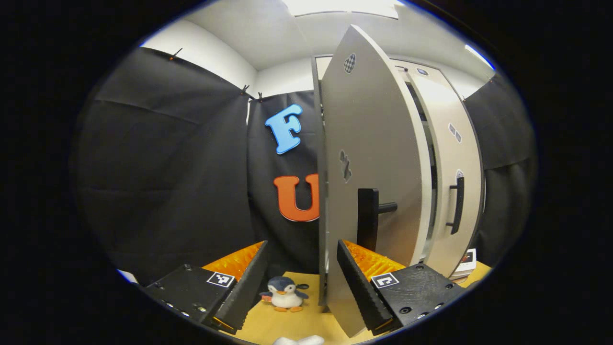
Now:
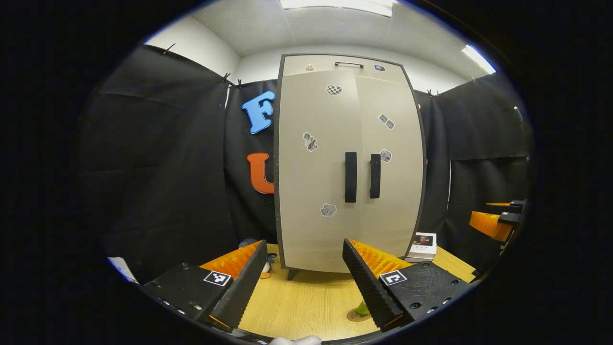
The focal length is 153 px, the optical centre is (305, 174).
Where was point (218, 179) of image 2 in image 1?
[241, 205]
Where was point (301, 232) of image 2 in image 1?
hidden
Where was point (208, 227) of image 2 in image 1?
hidden
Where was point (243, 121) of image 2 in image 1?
[268, 140]
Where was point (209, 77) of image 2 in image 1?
[226, 88]
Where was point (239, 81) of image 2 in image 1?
[260, 95]
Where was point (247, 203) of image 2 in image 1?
[275, 231]
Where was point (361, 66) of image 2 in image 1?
[405, 69]
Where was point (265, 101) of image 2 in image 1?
[291, 116]
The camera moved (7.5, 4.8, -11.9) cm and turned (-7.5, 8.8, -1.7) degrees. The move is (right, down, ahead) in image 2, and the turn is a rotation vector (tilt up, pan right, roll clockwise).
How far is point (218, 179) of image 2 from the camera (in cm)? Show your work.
In image 1: (241, 205)
Lens distortion: too large to triangulate
Depth by eye: about 84.7 cm
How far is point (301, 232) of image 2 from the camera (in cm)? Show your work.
In image 1: hidden, so can't triangulate
Depth by eye: about 43.4 cm
